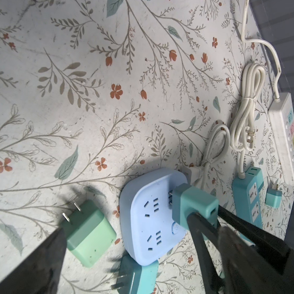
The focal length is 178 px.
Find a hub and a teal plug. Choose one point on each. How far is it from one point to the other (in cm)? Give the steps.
Hub: at (149, 218), depth ≈ 21.0 cm
Teal plug: at (194, 205), depth ≈ 18.7 cm
Gap in the image plane ≈ 5.2 cm
Depth gap = 21.0 - 18.7 = 2.3 cm
Distance = √(gap in the image plane² + depth gap²) = √(5.2² + 2.3²) = 5.7 cm
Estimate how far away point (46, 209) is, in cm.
17.1
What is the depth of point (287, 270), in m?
0.149
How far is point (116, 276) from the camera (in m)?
0.227
